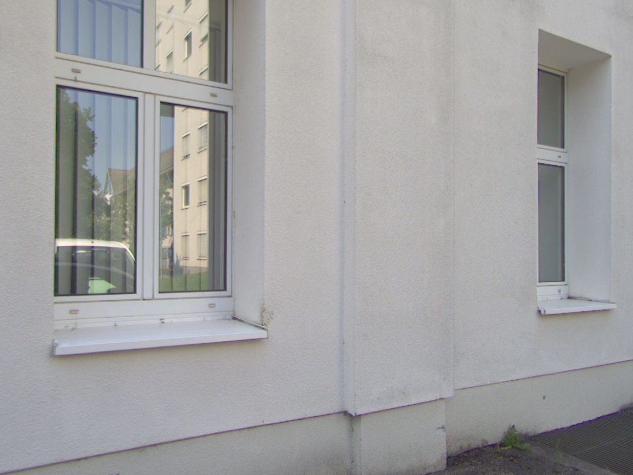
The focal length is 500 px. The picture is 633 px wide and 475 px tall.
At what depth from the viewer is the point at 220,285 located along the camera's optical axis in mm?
3243

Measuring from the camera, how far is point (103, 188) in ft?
10.8

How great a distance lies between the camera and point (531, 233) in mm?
5704

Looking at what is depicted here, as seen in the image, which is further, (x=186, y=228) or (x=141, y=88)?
(x=186, y=228)

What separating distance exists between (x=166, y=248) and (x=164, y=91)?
1.08 metres

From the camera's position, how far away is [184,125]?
144 inches

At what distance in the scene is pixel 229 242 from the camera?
3.20 metres

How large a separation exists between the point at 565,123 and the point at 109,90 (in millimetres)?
4485

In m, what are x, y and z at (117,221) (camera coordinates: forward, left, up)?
(3.28, 1.35, 0.11)

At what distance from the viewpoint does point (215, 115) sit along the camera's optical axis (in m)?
3.33

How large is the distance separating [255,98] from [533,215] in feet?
12.8

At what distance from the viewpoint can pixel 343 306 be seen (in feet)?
10.5

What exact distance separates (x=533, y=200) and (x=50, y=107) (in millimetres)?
4861

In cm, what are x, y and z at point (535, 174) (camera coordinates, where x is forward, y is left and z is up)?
(565, -229, 64)

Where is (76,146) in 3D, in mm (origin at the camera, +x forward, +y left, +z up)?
(3175, 1584, 575)

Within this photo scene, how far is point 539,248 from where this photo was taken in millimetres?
5688

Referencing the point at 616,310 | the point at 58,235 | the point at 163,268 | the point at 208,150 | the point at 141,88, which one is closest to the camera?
the point at 141,88

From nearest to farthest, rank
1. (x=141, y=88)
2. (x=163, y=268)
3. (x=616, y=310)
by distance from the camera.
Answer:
1. (x=141, y=88)
2. (x=163, y=268)
3. (x=616, y=310)

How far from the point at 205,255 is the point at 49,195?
1.22m

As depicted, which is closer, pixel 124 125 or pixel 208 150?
pixel 124 125

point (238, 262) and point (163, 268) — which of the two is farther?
point (163, 268)

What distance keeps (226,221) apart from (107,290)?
0.90m

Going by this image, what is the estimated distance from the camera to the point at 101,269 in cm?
324
